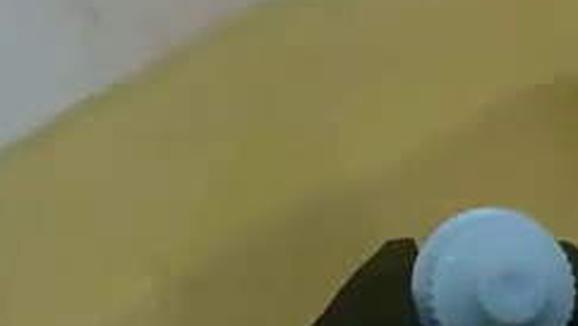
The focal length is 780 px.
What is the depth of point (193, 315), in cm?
14.0
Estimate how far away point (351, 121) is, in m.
0.138
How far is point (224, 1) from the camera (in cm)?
14.6
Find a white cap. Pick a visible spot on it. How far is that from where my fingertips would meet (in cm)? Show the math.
Where the fingertips would meet: at (479, 268), depth ≈ 10.9 cm
White cap: at (492, 286), depth ≈ 7.8 cm
Forward = object depth - fingertip depth = 7.8 - 10.9 = -3.1 cm
Right of the fingertips ≈ -0.2 cm
Down from the fingertips ≈ -0.3 cm
Distance = sqrt(forward^2 + right^2 + down^2) = sqrt((-3.1)^2 + (-0.2)^2 + (-0.3)^2) = 3.1 cm
